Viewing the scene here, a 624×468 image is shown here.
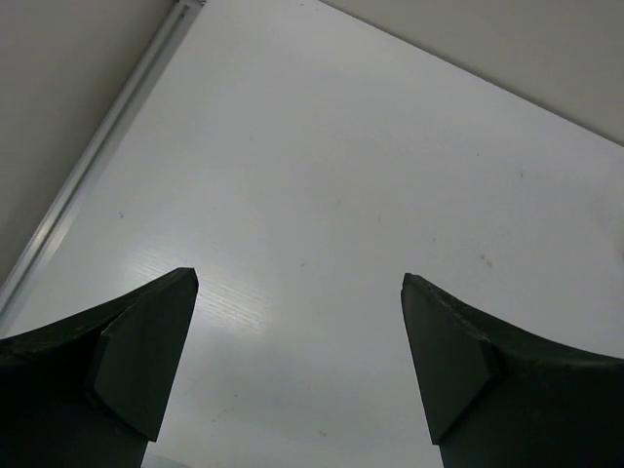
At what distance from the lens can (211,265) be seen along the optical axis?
19.42 inches

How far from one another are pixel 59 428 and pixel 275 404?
43.0 cm

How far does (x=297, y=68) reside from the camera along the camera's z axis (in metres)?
0.59

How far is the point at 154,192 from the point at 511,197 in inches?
21.18

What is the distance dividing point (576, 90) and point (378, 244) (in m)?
0.43

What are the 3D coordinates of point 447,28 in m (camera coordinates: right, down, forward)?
(0.216, -0.334, 0.606)

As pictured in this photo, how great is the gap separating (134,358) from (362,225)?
465 mm

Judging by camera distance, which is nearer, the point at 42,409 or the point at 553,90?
the point at 42,409

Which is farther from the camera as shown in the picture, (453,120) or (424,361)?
(453,120)

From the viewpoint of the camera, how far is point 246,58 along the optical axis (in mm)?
582

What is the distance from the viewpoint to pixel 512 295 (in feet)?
1.86

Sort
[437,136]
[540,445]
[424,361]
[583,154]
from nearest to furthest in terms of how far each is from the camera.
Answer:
1. [540,445]
2. [424,361]
3. [437,136]
4. [583,154]

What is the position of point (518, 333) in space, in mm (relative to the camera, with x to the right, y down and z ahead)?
(47, 22, 86)

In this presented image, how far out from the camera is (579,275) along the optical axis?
1.964 feet

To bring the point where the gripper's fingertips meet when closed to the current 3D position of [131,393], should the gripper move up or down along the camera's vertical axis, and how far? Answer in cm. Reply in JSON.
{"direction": "down", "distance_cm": 2.4}

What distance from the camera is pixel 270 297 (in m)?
0.50

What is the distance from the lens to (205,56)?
57.0 cm

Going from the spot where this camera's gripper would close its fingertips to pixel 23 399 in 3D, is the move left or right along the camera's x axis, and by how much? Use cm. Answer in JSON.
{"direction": "left", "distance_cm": 4.2}

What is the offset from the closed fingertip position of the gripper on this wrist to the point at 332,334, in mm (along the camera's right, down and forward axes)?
(33, 111, 352)

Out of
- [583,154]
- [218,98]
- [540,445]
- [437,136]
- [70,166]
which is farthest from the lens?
[583,154]

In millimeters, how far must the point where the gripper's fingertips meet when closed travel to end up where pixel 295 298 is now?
360

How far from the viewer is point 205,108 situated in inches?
21.57

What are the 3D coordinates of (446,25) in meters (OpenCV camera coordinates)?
(0.213, -0.336, 0.601)

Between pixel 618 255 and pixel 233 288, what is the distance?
2.032ft

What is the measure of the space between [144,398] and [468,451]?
8.6 centimetres

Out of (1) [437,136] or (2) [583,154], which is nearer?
(1) [437,136]

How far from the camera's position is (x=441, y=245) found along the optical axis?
1.850 feet
